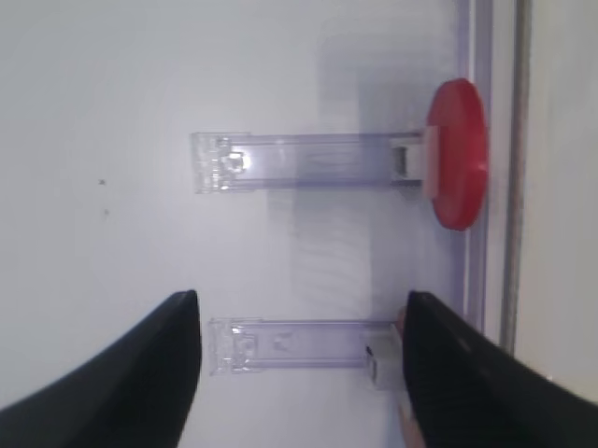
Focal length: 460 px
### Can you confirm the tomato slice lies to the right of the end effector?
Yes.

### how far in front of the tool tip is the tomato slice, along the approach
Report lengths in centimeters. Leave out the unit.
11.5

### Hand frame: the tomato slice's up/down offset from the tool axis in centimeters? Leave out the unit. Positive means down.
-1.0

